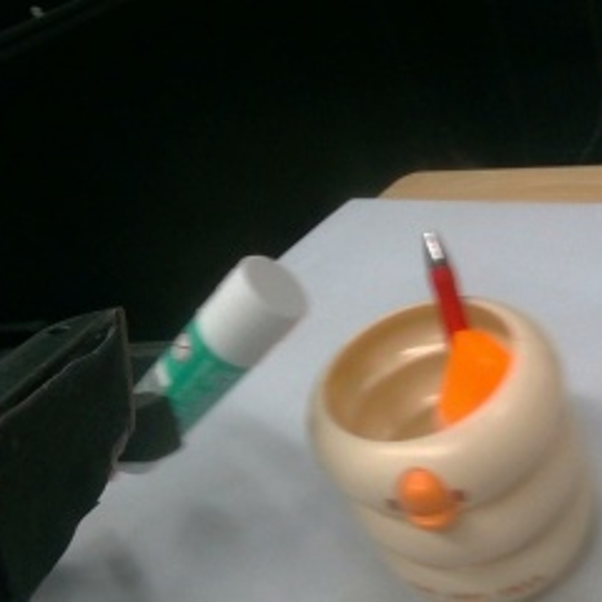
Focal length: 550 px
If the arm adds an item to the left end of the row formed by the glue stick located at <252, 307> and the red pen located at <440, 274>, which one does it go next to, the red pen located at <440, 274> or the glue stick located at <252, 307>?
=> the glue stick
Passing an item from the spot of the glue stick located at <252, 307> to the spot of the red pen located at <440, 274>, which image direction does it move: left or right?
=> right
